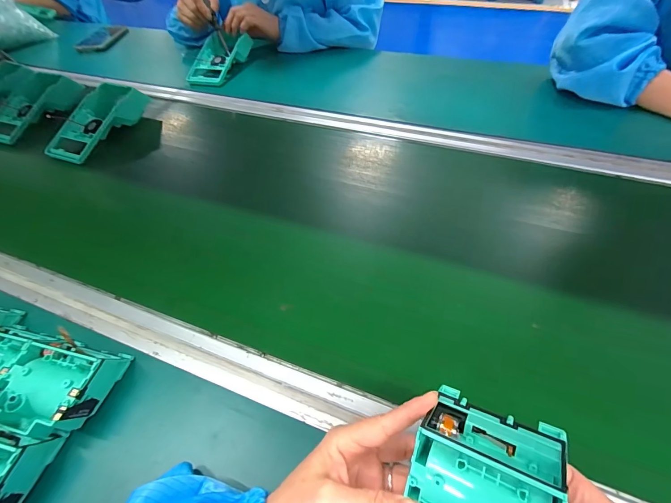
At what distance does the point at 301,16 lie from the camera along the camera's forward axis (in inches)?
29.31

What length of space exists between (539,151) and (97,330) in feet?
2.076

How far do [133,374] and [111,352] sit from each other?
3.2 centimetres

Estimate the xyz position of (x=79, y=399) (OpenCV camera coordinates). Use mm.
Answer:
(-211, 122, 276)

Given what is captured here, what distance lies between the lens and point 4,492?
24.4cm

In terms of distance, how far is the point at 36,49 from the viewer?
901 mm

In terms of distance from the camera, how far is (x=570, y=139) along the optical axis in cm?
66.5

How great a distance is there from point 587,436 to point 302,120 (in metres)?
0.807

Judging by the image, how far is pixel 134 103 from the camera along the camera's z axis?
0.604 m

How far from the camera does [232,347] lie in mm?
337

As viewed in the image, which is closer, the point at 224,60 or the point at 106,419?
the point at 106,419

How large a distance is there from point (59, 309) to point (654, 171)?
0.773 meters

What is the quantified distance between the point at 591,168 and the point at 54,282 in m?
0.728

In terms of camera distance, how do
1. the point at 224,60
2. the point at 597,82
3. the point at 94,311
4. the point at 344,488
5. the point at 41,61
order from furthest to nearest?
the point at 41,61, the point at 224,60, the point at 597,82, the point at 94,311, the point at 344,488

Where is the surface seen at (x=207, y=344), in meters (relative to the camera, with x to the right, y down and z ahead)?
(-0.130, 0.094, 0.338)

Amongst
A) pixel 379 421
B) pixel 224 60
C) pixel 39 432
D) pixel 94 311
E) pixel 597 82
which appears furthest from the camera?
pixel 224 60

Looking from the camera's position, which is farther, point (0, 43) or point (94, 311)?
point (0, 43)

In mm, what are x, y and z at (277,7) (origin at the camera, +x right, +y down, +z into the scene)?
(-137, -572, 786)

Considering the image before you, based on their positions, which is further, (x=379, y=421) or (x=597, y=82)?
(x=597, y=82)

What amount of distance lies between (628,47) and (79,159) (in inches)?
34.98

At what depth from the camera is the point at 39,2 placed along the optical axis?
102.7 centimetres

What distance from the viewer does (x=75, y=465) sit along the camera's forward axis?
28.8 cm

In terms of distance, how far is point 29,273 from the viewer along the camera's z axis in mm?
409
